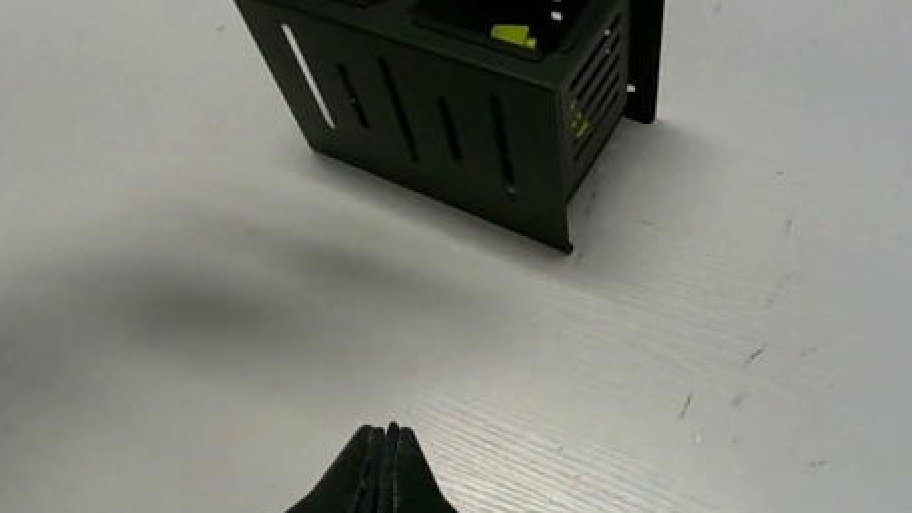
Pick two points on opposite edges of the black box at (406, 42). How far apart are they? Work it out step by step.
True size ≈ 23.3 cm
Opposite edges: (240, 7), (656, 95)
Apparent size = √((656 − 240)² + (95 − 7)²) = 425 px
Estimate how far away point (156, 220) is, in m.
0.51
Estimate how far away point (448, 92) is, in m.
0.37
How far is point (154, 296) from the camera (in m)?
0.49
